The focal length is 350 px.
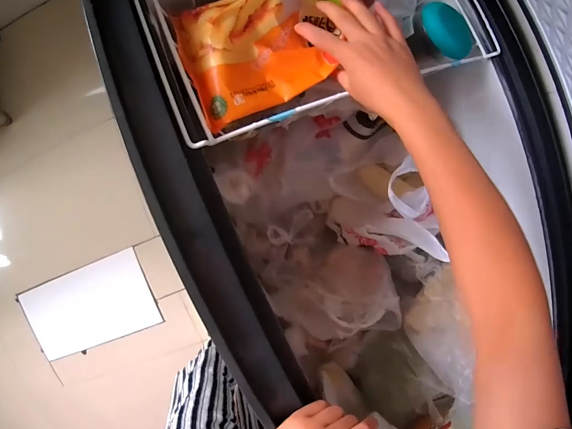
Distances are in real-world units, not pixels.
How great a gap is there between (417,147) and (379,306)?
34.4 centimetres

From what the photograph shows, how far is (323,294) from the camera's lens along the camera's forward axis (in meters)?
0.59

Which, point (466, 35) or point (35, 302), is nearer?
point (466, 35)

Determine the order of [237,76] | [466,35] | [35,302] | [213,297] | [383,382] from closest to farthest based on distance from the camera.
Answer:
[213,297] → [237,76] → [466,35] → [383,382] → [35,302]

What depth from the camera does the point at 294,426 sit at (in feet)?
0.98

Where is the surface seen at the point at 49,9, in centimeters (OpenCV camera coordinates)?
(-79.3, -69.5, 79.9)

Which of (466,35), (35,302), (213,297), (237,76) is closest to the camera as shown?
(213,297)

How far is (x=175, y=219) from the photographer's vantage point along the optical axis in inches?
11.41

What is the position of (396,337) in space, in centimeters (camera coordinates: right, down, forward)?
(21.5, 24.0, 61.8)

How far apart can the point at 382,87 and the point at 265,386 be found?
1.009 feet

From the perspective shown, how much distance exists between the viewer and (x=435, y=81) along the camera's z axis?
0.50 meters

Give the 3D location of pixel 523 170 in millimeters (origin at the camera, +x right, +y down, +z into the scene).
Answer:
(353, -68, 423)

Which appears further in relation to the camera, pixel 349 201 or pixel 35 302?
pixel 35 302

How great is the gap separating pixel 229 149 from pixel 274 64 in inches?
7.11

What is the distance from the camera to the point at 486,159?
1.574 feet

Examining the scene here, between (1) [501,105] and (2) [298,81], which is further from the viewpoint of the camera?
(1) [501,105]

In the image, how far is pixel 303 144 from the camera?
2.050 feet

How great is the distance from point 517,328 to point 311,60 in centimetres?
33.2

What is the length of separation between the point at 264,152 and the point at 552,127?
46.2 cm

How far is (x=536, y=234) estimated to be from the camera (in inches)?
17.39

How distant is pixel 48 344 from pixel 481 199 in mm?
1284

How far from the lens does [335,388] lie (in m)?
0.61

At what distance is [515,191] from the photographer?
45.0 centimetres
